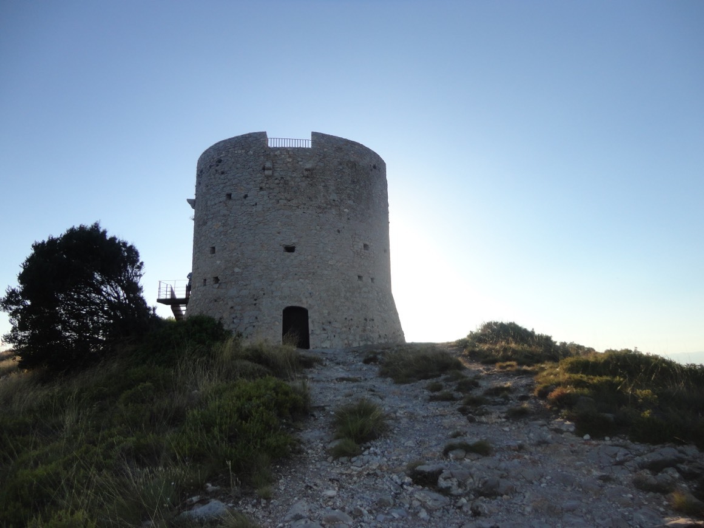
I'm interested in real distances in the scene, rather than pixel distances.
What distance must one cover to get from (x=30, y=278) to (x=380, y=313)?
9396 millimetres

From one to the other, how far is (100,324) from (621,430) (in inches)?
430

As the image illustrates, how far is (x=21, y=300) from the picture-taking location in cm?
1113

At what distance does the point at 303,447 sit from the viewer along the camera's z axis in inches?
223

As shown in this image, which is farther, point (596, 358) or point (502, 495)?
point (596, 358)

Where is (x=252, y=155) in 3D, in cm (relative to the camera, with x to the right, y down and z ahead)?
(-313, -343, 1525)

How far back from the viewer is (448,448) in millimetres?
5465

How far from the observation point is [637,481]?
179 inches

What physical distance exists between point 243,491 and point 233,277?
10136 mm

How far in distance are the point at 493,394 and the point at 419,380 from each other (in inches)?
70.8

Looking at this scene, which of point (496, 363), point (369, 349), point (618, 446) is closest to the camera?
point (618, 446)

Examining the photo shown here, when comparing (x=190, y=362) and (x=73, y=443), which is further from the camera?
(x=190, y=362)

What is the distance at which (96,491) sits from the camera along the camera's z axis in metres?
4.69

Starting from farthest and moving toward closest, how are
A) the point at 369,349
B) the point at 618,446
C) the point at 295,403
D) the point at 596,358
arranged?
1. the point at 369,349
2. the point at 596,358
3. the point at 295,403
4. the point at 618,446

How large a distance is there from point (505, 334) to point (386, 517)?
9.83 meters

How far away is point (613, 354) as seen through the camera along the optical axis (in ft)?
27.2

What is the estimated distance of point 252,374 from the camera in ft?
28.5

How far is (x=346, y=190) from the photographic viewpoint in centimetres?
1553

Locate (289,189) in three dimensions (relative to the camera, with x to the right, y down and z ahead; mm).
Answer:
(-1910, -2283, 14859)

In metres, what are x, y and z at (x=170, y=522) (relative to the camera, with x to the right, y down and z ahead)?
(-1.56, 2.22, 4.16)

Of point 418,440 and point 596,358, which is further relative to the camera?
point 596,358

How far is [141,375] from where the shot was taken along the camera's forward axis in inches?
337

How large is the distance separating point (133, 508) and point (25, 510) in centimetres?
112
